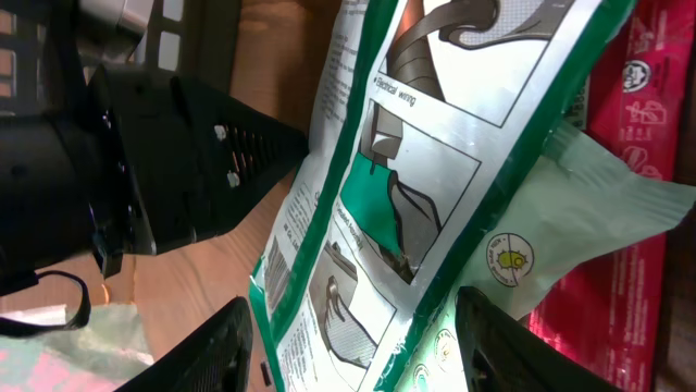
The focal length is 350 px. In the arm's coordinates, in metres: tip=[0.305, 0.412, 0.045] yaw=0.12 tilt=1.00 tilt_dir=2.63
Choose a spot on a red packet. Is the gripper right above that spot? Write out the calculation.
Red packet: at (595, 316)
Going straight down, the gripper lands at: (385, 315)
Error right in the picture ≈ 0.045 m
Error up in the picture ≈ 0.005 m
Picture right, in the arm's axes = (cos(yaw), sin(yaw)) = (cos(0.12), sin(0.12)) = (0.993, 0.120)
Picture up, in the arm's axes = (-sin(yaw), cos(yaw)) = (-0.120, 0.993)
Move = error right × picture right + error up × picture up = 0.045 × (0.993, 0.120) + 0.005 × (-0.120, 0.993) = (0.044, 0.010) m
Target = tip + move = (0.305, 0.412) + (0.044, 0.010) = (0.349, 0.422) m
Length of the move = √(0.044² + 0.010²) = 0.045 m
Lined up (within 0.02 m)? 0.045 ≥ 0.02, so no
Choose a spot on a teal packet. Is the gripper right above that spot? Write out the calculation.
Teal packet: at (585, 208)
Going straight down, the gripper lands at: (385, 315)
Error right in the picture ≈ 0.049 m
Error up in the picture ≈ 0.030 m
Picture right, in the arm's axes = (cos(yaw), sin(yaw)) = (cos(0.12), sin(0.12)) = (0.993, 0.120)
Picture up, in the arm's axes = (-sin(yaw), cos(yaw)) = (-0.120, 0.993)
Move = error right × picture right + error up × picture up = 0.049 × (0.993, 0.120) + 0.030 × (-0.120, 0.993) = (0.045, 0.036) m
Target = tip + move = (0.305, 0.412) + (0.045, 0.036) = (0.350, 0.448) m
Length of the move = √(0.045² + 0.036²) = 0.058 m
Lined up (within 0.02 m)? 0.058 ≥ 0.02, so no
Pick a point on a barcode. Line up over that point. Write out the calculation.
Barcode: at (276, 278)
Going straight down, the gripper lands at: (385, 315)
Error right in the picture ≈ -0.097 m
Error up in the picture ≈ -0.001 m
Picture right, in the arm's axes = (cos(yaw), sin(yaw)) = (cos(0.12), sin(0.12)) = (0.993, 0.120)
Picture up, in the arm's axes = (-sin(yaw), cos(yaw)) = (-0.120, 0.993)
Move = error right × picture right + error up × picture up = -0.097 × (0.993, 0.120) + (-0.001) × (-0.120, 0.993) = (-0.096, -0.013) m
Target = tip + move = (0.305, 0.412) + (-0.096, -0.013) = (0.209, 0.399) m
Length of the move = √((-0.096)² + (-0.013)²) = 0.097 m
Lined up already (within 0.02 m)? 0.097 ≥ 0.02, so no
